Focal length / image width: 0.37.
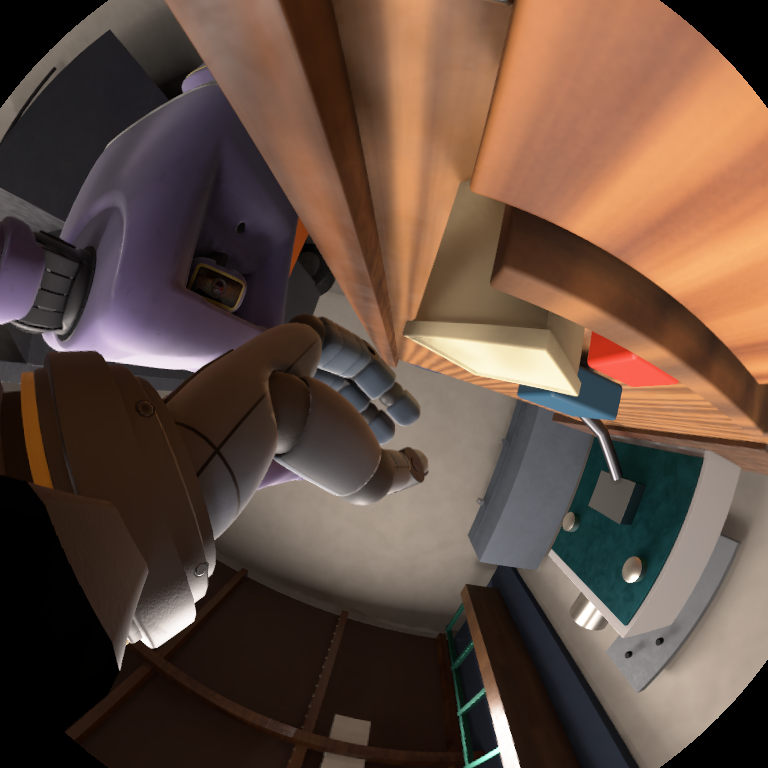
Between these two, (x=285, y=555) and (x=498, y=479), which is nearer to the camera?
(x=498, y=479)

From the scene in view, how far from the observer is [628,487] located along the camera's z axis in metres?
0.762

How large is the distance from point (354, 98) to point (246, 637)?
13.540 ft

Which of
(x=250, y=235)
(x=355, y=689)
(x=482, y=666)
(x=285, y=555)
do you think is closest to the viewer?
(x=250, y=235)

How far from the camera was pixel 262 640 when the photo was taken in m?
2.212

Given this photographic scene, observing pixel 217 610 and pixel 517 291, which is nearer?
pixel 517 291

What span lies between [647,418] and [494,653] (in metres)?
2.520

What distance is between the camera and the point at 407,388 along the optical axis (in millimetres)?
3394

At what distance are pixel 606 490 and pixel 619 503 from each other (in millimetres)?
111

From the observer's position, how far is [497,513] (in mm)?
2373

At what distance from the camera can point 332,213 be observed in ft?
0.599

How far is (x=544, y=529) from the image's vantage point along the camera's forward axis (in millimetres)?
2234

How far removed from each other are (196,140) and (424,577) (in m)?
4.316

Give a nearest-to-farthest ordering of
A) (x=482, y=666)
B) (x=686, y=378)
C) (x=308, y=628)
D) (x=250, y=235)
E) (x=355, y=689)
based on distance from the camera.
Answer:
(x=686, y=378) → (x=250, y=235) → (x=482, y=666) → (x=355, y=689) → (x=308, y=628)

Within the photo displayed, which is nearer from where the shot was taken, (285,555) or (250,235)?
(250,235)

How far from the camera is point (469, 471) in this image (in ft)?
10.799

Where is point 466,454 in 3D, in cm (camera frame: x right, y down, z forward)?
(100.6, 86.0, 330.5)

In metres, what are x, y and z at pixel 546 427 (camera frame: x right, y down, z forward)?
(1.482, 0.397, 2.289)

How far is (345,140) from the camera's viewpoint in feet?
0.401

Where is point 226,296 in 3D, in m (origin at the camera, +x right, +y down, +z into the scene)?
(-0.219, -0.122, 0.342)

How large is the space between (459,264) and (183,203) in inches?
12.13

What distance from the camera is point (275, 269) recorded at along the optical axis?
0.501m

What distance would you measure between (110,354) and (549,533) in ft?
10.490
